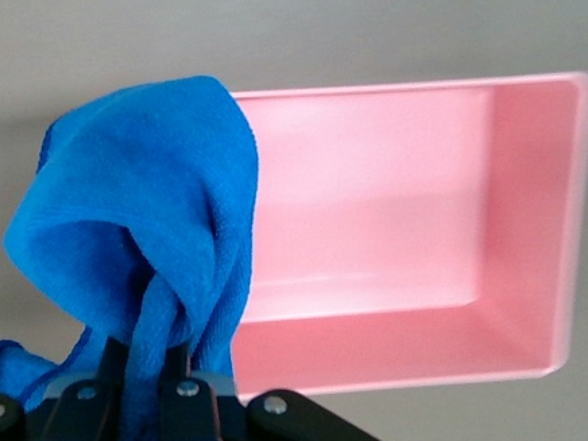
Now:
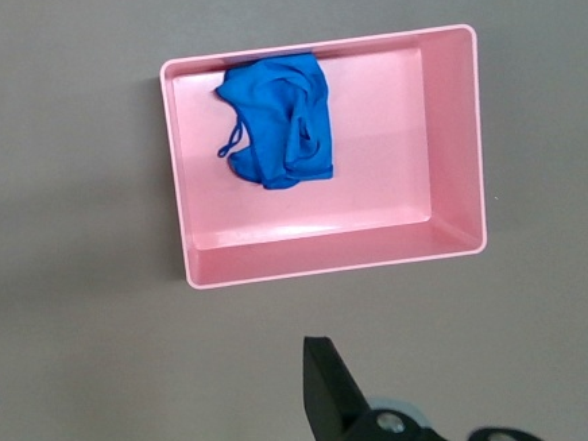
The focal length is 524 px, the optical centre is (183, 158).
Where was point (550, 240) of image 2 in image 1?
out of view
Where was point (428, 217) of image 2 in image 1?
[471, 299]
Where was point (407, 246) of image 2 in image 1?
[449, 349]
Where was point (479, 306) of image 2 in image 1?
[517, 406]
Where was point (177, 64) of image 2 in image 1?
hidden
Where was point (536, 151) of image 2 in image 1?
out of view
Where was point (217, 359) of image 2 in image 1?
out of view
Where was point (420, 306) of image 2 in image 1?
[446, 403]
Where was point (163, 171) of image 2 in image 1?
hidden
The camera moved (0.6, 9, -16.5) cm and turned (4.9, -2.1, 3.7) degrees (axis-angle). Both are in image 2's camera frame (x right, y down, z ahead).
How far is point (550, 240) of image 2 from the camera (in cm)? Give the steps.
Match in image 1: out of view, so can't triangulate
Depth by eye ≈ 66.2 cm
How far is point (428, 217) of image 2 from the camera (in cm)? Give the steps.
Match in image 1: (471, 299)
Lens distortion: small
With the camera's turn undone = (471, 299) rotated by (-4.9, 2.1, -3.7) degrees = (515, 331)
Shift in y = 331 − 217 = 114 px
Pixels from centre = 331 − 158 = 173 px
Depth = (focal length × move down − pixels from centre × move ahead) ÷ shift = (524 × 9 − 173 × (-16.5)) ÷ 114 = (4716 − (-2854.5)) ÷ 114 = 7570.5 ÷ 114 = 66.4 cm
